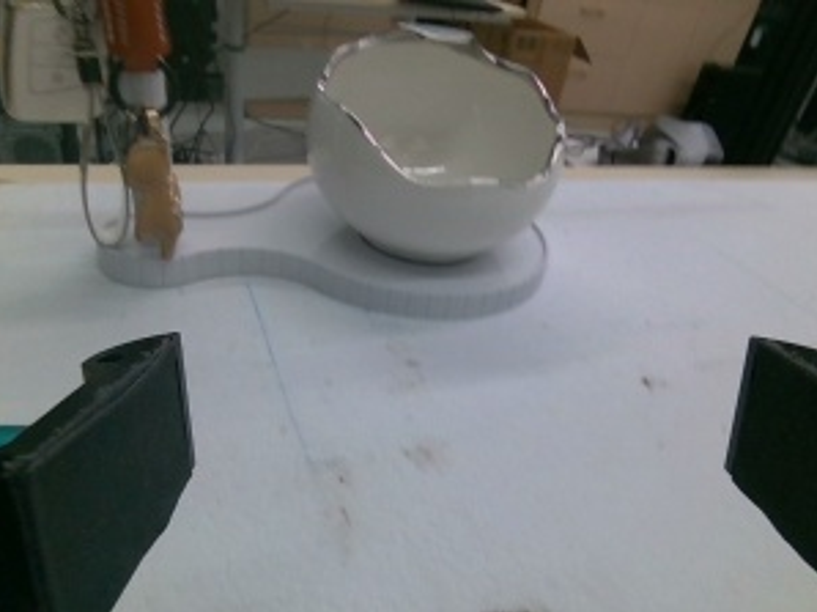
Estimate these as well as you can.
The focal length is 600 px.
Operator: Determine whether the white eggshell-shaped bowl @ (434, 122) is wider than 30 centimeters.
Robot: No
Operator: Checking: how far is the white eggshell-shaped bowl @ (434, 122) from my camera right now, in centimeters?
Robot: Approx. 35.8 centimeters
